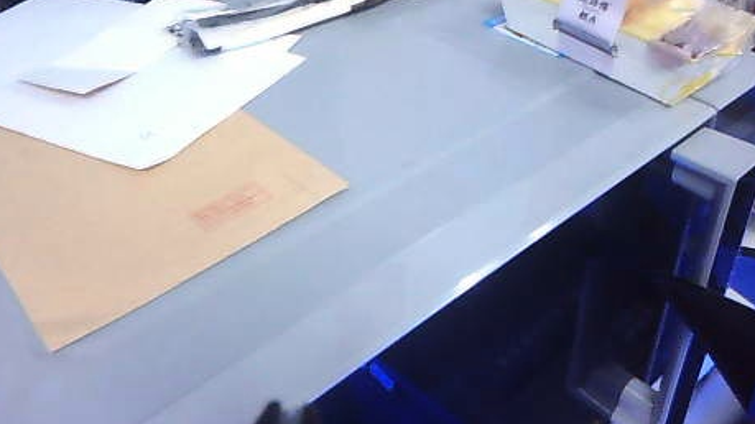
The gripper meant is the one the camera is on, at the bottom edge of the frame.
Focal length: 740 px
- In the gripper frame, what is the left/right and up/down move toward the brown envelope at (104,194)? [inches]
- You'd move 4.5 inches left and 4.9 inches down.
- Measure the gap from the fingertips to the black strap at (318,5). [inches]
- Approximately 16.6 inches.
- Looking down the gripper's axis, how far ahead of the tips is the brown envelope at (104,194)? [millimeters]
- Around 224 millimeters to go.
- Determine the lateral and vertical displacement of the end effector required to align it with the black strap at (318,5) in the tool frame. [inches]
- You'd move 1.0 inches left and 3.9 inches down.
